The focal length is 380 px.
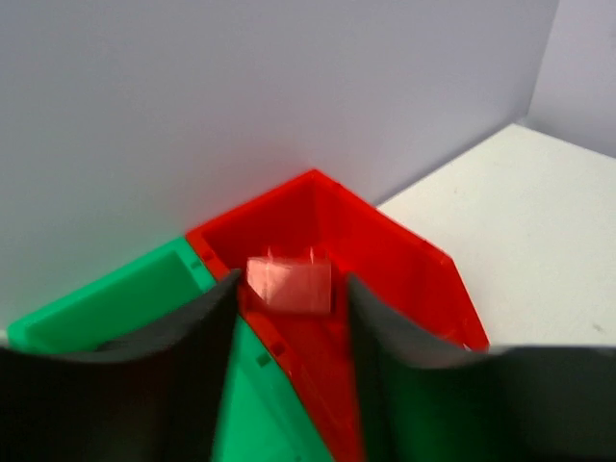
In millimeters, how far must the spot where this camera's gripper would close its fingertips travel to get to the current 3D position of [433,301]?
138

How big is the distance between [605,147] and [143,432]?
0.538m

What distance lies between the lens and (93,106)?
204 millimetres

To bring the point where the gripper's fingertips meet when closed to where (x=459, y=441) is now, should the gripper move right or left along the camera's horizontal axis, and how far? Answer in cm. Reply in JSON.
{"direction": "right", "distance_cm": 2.4}

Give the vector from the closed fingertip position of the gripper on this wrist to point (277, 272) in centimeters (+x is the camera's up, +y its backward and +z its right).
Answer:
(0.4, 1.5, -0.4)

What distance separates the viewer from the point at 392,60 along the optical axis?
1.018ft

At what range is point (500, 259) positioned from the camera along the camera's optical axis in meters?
0.319

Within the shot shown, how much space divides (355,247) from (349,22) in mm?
168

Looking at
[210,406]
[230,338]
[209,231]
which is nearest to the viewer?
[210,406]

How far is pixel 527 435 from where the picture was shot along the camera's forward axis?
0.101 ft

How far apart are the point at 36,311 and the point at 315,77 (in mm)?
247

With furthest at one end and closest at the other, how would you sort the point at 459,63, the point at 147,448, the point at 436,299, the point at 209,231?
the point at 459,63 > the point at 209,231 > the point at 436,299 > the point at 147,448

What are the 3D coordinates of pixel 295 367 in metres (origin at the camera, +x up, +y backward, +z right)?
(-0.068, -0.190, -0.005)

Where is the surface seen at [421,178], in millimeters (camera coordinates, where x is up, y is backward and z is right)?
(61, -418, 127)

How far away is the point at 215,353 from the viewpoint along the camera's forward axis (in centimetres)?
10.6

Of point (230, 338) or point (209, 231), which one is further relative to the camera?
point (209, 231)

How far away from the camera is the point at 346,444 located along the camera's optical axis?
7.67 inches

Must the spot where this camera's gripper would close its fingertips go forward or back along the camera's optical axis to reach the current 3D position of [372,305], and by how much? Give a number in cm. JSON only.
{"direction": "back", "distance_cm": 4.4}

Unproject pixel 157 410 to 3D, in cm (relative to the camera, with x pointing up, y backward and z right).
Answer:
(-3.2, -6.7, -2.7)

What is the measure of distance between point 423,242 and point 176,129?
0.566 ft

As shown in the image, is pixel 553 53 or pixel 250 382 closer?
pixel 250 382

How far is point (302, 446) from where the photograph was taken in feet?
0.610

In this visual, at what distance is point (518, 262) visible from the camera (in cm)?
31.4

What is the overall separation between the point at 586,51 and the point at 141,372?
52.2 centimetres

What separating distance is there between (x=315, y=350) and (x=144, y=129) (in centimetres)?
18.7

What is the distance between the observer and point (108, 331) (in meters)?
0.267

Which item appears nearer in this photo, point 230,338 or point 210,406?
point 210,406
